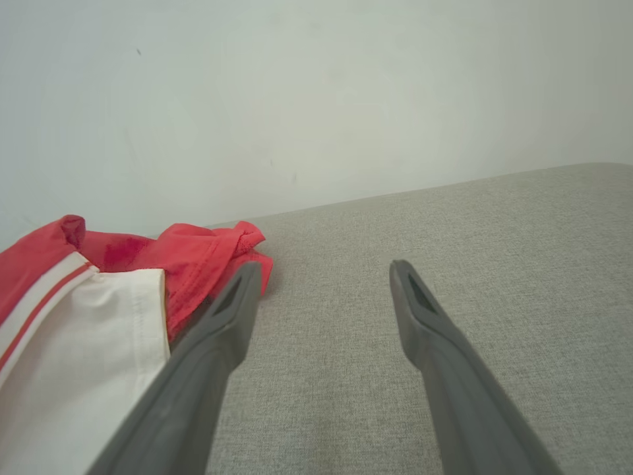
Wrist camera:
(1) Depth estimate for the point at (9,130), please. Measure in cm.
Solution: About 62.7 centimeters from the camera.
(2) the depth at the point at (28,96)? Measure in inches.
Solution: I'd estimate 23.4 inches.
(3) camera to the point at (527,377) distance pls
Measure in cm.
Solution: Roughly 16.5 centimeters.
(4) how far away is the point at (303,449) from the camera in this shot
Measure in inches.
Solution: It's roughly 6.4 inches from the lens.
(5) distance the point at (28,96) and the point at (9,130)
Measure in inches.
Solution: Roughly 3.4 inches in a straight line.
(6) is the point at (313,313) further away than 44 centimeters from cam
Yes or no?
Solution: No.
